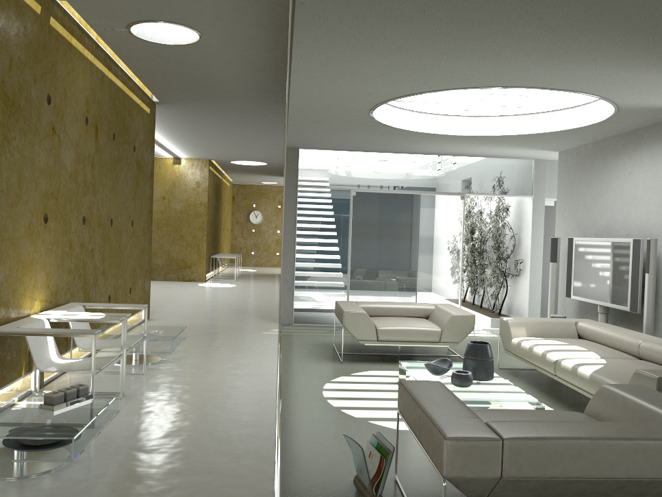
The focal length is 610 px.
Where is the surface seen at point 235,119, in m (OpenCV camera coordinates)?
(-1.64, -2.20, 10.35)

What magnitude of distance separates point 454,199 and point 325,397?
16.7ft

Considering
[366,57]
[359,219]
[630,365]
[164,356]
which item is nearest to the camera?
[366,57]

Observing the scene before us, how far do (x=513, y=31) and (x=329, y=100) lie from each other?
2405 millimetres

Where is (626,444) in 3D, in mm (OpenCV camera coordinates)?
(1246, 827, 2580)

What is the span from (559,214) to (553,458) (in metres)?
6.67

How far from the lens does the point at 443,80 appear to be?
5023mm

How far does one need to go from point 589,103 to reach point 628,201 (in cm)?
122

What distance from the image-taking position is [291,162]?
9271 mm

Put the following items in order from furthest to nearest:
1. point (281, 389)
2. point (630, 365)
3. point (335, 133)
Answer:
point (335, 133), point (281, 389), point (630, 365)

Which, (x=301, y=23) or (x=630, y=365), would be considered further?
(x=630, y=365)

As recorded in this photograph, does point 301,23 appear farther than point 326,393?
No

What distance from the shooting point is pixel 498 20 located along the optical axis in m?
3.62

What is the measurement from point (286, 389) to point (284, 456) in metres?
1.62

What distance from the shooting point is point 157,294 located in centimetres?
1287

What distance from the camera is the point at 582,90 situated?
5211mm

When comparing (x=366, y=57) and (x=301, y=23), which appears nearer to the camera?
(x=301, y=23)

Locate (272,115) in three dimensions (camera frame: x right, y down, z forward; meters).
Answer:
(-0.95, -2.16, 9.87)

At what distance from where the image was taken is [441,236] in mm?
9453

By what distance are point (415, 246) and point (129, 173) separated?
435cm

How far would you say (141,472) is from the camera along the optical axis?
11.4 feet

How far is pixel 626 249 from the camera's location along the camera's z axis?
21.5 ft

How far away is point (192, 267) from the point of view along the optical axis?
16.2 meters
